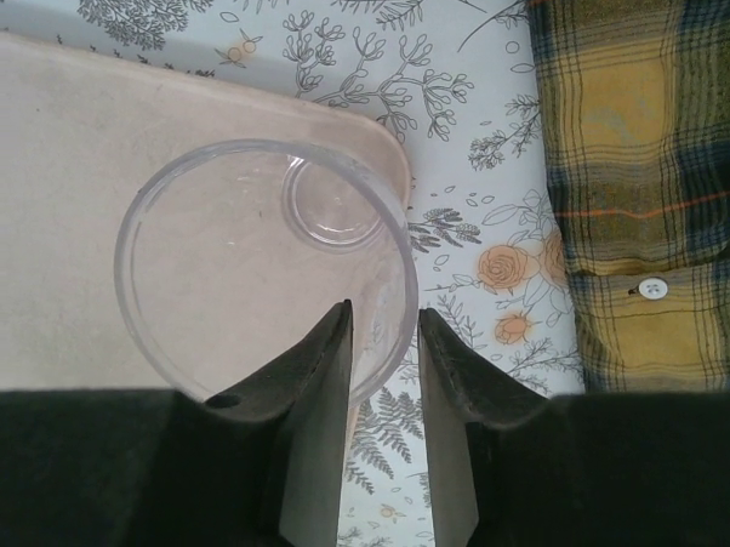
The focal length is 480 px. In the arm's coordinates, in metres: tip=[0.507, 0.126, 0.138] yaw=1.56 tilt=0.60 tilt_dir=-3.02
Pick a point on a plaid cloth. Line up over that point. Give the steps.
Plaid cloth: at (656, 64)
Where the gripper would land: (405, 234)
Offset right in the picture ≈ 0.106 m
Offset up in the picture ≈ 0.083 m
Picture right, in the arm's axes = (cos(yaw), sin(yaw)) = (cos(1.56), sin(1.56)) = (0.011, 1.000)
Picture up, in the arm's axes = (-sin(yaw), cos(yaw)) = (-1.000, 0.011)
Move = offset right × picture right + offset up × picture up = 0.106 × (0.011, 1.000) + 0.083 × (-1.000, 0.011) = (-0.082, 0.107) m
New position = tip + move = (0.507, 0.126) + (-0.082, 0.107) = (0.425, 0.233) m
Length of the move = √((-0.082)² + 0.107²) = 0.135 m
Lined up already (within 0.02 m)? 0.135 ≥ 0.02, so no
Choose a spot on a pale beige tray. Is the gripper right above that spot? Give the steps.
Pale beige tray: at (92, 123)
Where the gripper would land: (405, 234)
Offset right in the picture ≈ -0.172 m
Offset up in the picture ≈ 0.057 m
Picture right, in the arm's axes = (cos(yaw), sin(yaw)) = (cos(1.56), sin(1.56)) = (0.011, 1.000)
Picture up, in the arm's axes = (-sin(yaw), cos(yaw)) = (-1.000, 0.011)
Move = offset right × picture right + offset up × picture up = -0.172 × (0.011, 1.000) + 0.057 × (-1.000, 0.011) = (-0.059, -0.171) m
New position = tip + move = (0.507, 0.126) + (-0.059, -0.171) = (0.448, -0.045) m
Length of the move = √((-0.059)² + (-0.171)²) = 0.181 m
Lined up (within 0.02 m)? 0.181 ≥ 0.02, so no
